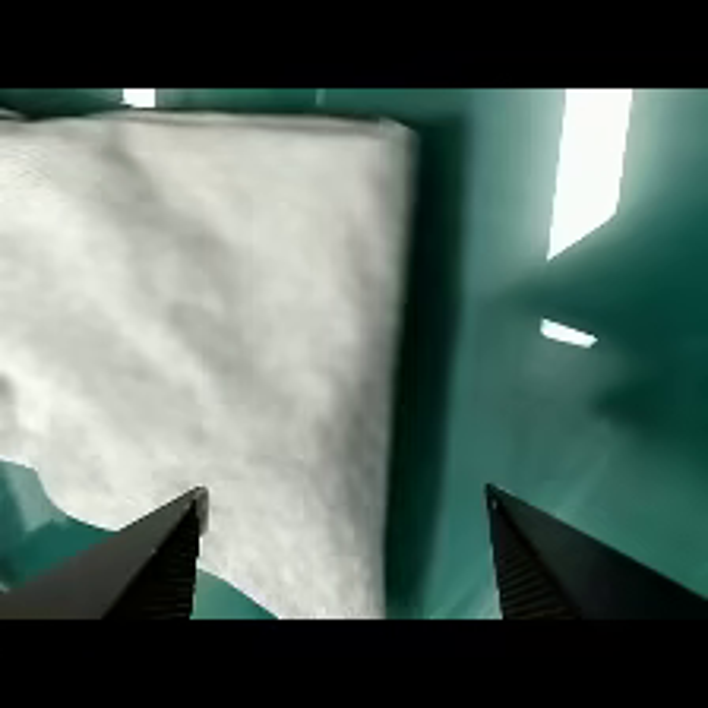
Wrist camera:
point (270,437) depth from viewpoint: 0.210 m
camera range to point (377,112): 0.174 m
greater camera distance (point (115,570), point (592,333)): Point (592,333)
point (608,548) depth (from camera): 0.128 m
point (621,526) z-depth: 0.182 m
